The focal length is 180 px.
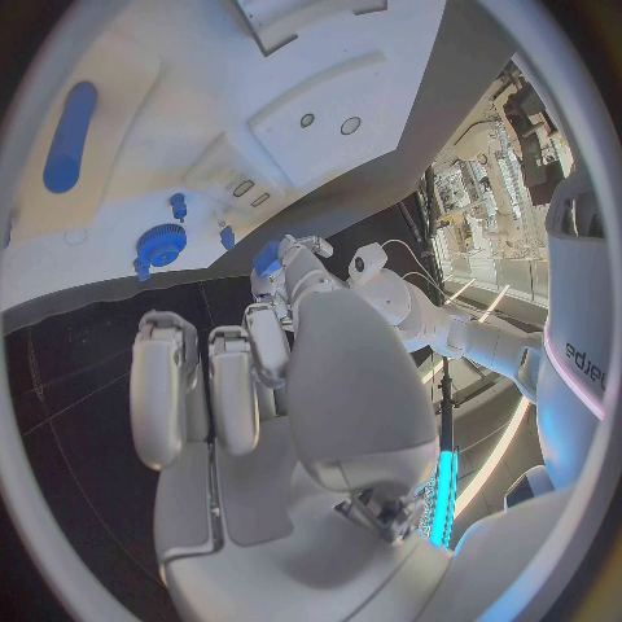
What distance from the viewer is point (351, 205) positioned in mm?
388

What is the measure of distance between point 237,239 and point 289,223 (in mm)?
111

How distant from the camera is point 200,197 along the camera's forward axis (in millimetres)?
145

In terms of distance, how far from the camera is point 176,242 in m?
0.17

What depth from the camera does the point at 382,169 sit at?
0.26m

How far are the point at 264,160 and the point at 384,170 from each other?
23.9 centimetres

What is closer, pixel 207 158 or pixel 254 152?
pixel 207 158

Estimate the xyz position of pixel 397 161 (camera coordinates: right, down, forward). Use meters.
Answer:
(0.163, -0.212, 0.240)

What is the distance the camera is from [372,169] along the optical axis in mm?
247

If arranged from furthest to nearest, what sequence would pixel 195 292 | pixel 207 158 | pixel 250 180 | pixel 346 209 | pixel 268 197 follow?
pixel 195 292 > pixel 346 209 > pixel 268 197 > pixel 250 180 > pixel 207 158

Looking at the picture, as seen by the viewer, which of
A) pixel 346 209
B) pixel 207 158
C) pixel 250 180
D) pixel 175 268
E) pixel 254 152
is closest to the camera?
pixel 207 158

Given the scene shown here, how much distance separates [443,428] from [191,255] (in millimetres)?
831

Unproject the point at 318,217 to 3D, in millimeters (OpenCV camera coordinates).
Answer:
(30, -173, 378)

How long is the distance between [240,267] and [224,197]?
0.33 meters

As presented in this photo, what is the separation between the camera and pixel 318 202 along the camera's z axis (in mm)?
304

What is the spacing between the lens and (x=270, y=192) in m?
0.19

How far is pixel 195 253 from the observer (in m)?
0.25

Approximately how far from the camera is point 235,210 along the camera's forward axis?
0.661ft

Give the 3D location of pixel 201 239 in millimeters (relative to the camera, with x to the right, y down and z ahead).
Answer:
(-152, -84, 222)

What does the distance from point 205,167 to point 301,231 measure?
331mm

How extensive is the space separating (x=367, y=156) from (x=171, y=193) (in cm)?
23.8

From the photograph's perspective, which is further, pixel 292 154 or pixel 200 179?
pixel 292 154

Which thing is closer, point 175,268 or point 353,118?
point 353,118
